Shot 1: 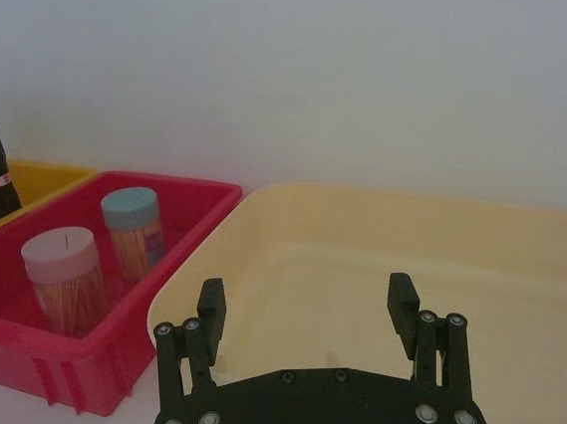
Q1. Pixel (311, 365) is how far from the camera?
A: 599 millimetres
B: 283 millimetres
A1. B

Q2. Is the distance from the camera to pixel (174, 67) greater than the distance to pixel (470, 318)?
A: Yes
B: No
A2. A

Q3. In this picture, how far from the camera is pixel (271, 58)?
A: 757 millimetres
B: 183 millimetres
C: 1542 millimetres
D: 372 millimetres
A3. D

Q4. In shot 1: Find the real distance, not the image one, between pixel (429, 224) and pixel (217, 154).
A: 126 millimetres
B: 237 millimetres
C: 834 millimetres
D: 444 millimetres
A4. B

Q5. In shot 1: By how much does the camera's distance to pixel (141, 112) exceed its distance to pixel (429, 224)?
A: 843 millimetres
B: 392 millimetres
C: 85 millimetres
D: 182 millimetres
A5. C

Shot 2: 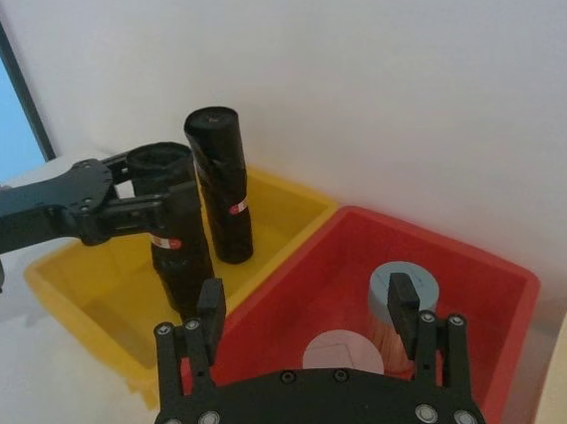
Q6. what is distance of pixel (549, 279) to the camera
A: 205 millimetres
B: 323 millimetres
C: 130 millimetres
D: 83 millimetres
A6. B

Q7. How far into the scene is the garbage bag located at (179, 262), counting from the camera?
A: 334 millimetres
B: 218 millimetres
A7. A

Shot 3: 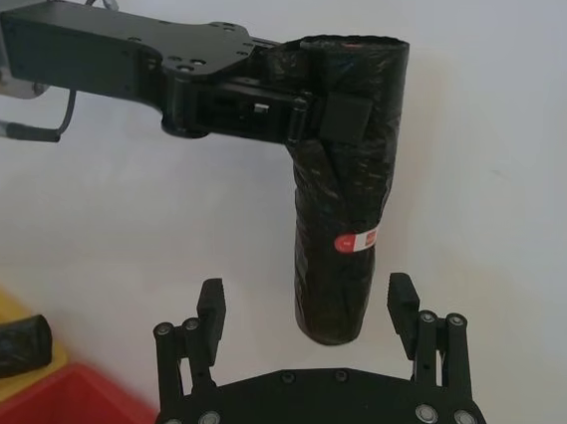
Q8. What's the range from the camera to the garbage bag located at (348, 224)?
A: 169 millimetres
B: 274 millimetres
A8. A

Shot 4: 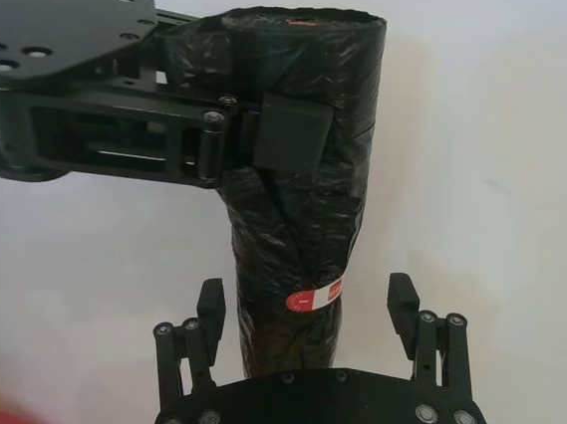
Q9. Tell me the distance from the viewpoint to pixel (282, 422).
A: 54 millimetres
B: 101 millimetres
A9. B

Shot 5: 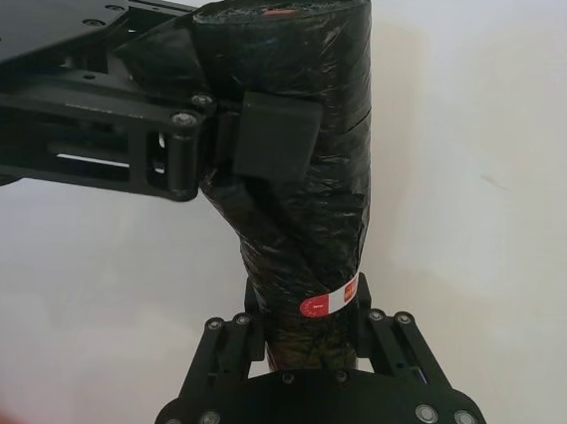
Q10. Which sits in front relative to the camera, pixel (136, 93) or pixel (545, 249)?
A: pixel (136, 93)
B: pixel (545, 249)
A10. A

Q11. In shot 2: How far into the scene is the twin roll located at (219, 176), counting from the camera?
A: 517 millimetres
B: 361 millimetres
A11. B

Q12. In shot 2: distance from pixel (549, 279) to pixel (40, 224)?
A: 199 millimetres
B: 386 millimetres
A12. B

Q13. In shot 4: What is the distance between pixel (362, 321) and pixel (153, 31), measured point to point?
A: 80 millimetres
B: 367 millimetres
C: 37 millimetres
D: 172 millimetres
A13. D

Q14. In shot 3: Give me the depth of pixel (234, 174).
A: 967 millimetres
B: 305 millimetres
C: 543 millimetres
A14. B

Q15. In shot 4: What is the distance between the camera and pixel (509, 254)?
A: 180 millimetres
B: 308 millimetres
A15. A

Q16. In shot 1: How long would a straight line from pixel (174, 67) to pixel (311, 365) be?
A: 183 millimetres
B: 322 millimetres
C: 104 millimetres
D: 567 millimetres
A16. B

